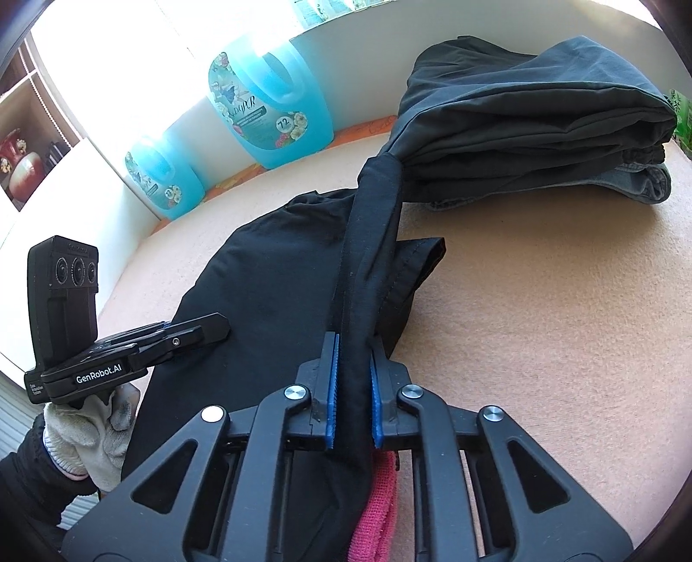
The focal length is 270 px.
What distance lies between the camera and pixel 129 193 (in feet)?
1.90

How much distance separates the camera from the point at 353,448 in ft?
0.27

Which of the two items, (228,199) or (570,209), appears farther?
(228,199)

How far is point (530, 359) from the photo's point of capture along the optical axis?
0.11 meters

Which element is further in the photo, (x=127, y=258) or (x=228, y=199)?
(x=127, y=258)

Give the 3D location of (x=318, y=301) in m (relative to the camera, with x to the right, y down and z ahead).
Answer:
(-0.016, 0.016, 0.152)

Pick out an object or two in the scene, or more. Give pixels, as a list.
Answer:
- pink ribbed waistband [376, 510]

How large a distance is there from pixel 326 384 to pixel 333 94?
0.42 metres

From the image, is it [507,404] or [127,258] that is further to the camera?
[127,258]

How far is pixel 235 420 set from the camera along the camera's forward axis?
2.54 inches

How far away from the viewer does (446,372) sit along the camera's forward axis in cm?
12.3

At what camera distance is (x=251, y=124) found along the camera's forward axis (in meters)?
0.34

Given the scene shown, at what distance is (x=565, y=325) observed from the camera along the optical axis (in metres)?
0.10

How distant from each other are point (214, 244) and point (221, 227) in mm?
36

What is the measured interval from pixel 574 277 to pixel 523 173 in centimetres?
7.2

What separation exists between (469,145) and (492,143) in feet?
0.05

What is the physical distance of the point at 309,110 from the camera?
1.063ft

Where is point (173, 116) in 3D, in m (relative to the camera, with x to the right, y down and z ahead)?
(-0.371, -0.336, 0.401)
